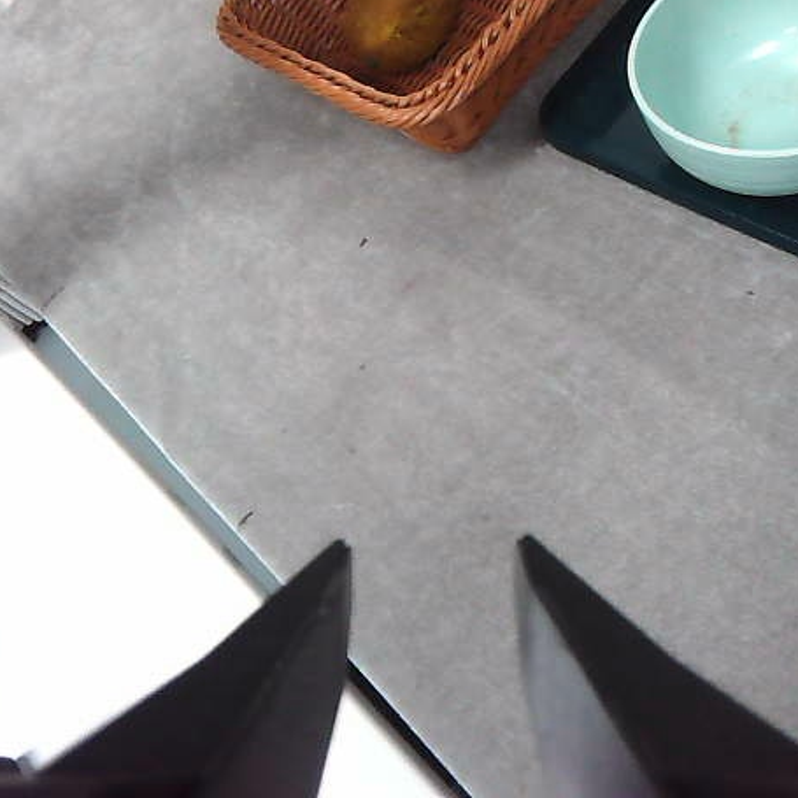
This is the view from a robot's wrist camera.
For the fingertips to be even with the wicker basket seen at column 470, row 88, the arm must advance 0.29m.
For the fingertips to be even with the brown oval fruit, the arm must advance 0.36m.
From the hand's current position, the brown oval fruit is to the left.
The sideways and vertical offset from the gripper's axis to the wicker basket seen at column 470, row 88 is 0.02m to the right and 0.06m up.
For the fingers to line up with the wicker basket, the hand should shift 0.02m to the right.
